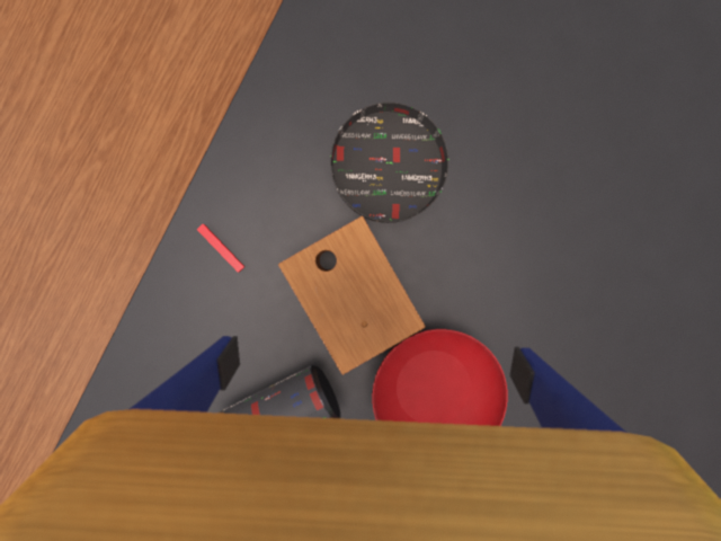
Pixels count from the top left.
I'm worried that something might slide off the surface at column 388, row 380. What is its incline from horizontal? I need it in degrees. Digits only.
31
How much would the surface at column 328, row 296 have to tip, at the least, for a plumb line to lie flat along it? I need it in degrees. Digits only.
90
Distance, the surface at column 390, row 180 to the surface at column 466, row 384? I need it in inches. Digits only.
9.8
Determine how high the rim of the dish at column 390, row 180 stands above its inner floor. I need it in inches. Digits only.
0.8
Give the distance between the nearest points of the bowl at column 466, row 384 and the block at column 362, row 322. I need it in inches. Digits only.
0.4
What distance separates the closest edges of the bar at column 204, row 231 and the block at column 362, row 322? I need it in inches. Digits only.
1.9
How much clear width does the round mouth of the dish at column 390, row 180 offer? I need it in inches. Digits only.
4.9
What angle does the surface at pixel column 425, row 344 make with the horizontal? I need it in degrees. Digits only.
30
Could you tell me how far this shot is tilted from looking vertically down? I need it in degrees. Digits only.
3
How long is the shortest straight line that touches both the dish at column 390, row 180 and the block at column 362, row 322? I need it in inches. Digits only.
0.2
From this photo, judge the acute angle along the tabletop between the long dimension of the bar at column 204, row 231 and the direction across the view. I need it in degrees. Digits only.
47
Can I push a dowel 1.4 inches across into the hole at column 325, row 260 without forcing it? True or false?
false
